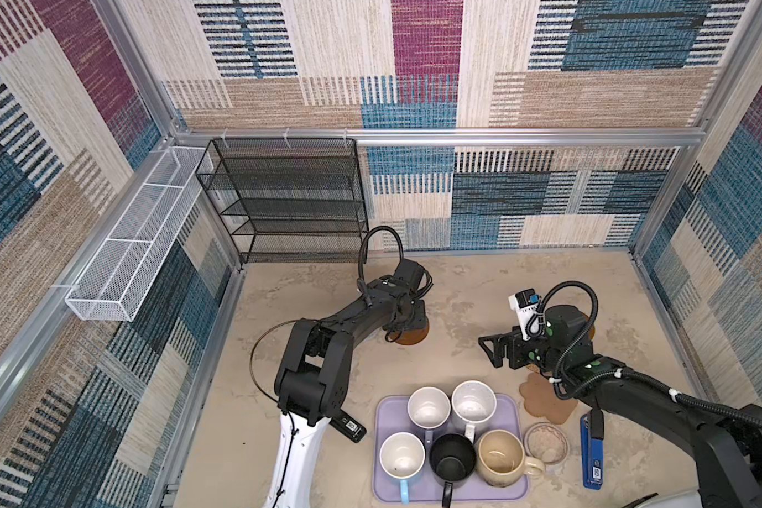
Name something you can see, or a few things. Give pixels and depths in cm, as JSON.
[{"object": "white mug purple outside", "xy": [428, 407], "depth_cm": 89.6}, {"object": "white mug blue handle", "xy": [402, 455], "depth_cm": 84.9}, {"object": "white ceramic mug", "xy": [474, 401], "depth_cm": 91.3}, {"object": "white wire mesh basket", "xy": [168, 186], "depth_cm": 89.5}, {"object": "black mug", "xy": [452, 457], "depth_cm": 84.2}, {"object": "black wire shelf rack", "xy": [277, 200], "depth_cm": 112.1}]
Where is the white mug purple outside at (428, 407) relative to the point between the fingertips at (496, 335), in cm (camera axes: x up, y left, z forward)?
-15.5, 14.4, 0.2
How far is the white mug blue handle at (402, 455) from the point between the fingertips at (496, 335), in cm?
31.3
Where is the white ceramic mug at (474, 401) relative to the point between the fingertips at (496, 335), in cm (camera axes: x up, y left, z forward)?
-14.6, 4.4, 1.9
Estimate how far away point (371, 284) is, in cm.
78.8
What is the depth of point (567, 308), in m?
0.724
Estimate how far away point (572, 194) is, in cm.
112.5
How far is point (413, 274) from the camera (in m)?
0.877
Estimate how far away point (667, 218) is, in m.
1.124
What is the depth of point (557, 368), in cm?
68.7
